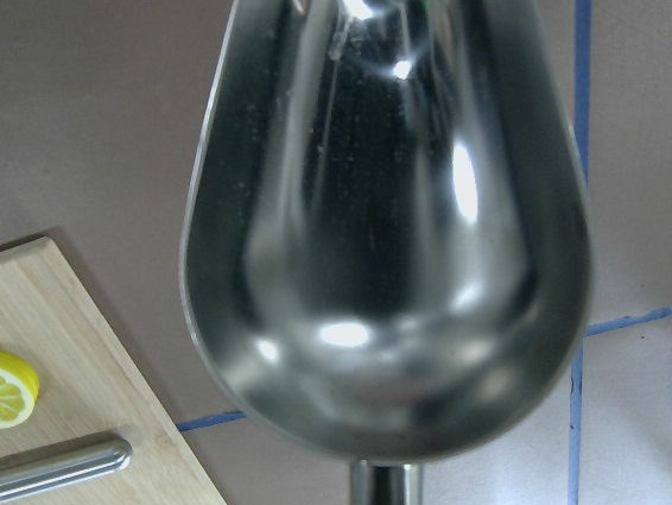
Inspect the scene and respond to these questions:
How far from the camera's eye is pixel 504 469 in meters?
0.52

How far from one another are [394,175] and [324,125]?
2.4 centimetres

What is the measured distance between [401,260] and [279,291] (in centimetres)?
3.3

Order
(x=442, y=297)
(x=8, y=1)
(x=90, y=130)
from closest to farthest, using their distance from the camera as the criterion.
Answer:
1. (x=442, y=297)
2. (x=8, y=1)
3. (x=90, y=130)

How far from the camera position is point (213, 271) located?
0.14m

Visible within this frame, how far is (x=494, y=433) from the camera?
125 mm

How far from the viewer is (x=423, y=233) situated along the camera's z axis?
0.14 meters

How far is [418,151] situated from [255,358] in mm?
71

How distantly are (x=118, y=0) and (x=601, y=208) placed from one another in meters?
0.34

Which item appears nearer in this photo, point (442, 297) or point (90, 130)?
point (442, 297)

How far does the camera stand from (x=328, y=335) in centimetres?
13.5

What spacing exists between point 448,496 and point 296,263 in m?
0.47

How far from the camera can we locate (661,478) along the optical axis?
560 mm

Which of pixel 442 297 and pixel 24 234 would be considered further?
pixel 24 234

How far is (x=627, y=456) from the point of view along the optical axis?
1.757 feet

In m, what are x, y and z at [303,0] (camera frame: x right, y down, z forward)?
(-0.009, -0.070, 0.154)

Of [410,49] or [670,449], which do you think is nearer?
[410,49]

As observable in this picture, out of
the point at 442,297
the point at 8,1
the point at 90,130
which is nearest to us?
the point at 442,297

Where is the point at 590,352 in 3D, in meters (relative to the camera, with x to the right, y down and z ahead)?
(0.214, 0.084, 0.462)

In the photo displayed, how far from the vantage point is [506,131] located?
0.510ft

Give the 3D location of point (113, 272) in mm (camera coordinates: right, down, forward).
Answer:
(-152, 14, 374)

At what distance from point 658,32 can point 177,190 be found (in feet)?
1.03

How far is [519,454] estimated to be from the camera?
1.688 ft
